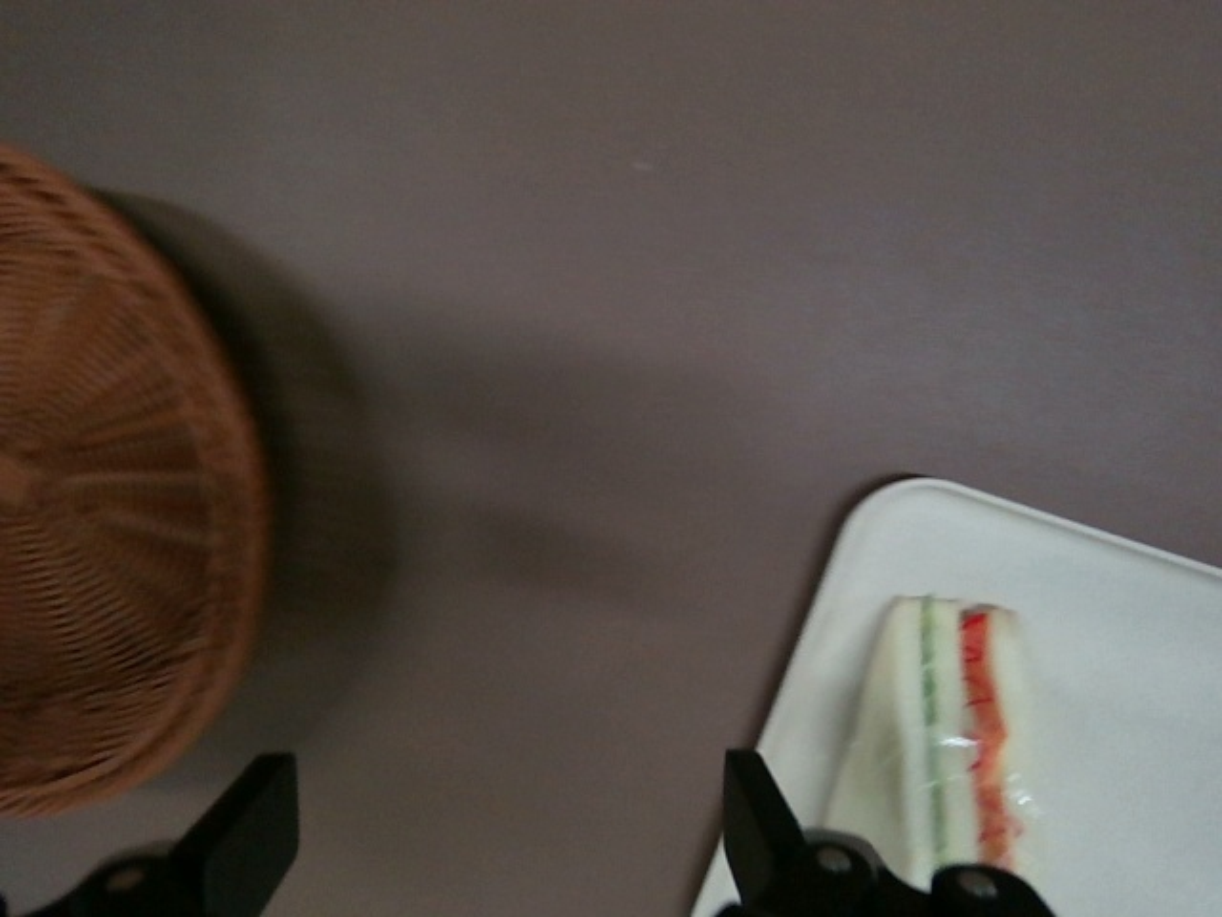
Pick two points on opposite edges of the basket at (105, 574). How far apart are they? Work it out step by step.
Actual span ≈ 22.9 cm
Opposite edges: (134, 234), (134, 784)
Span in pixels = 784 - 234 = 550 px
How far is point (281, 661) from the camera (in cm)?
36.2
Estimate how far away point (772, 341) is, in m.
0.308
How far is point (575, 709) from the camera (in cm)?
34.7
